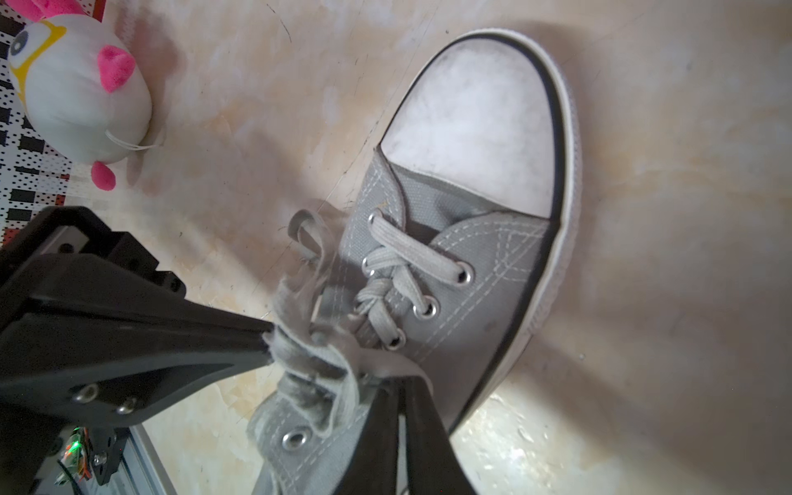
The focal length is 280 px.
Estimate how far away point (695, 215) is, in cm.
9.6
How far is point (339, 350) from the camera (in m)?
0.09
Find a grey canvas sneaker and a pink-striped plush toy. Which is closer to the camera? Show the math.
Grey canvas sneaker: pixel (435, 284), depth: about 9.9 cm
Pink-striped plush toy: pixel (78, 81), depth: about 23.7 cm
Comparison: 9.9 < 23.7
Closer to the camera: grey canvas sneaker
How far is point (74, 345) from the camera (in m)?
0.09
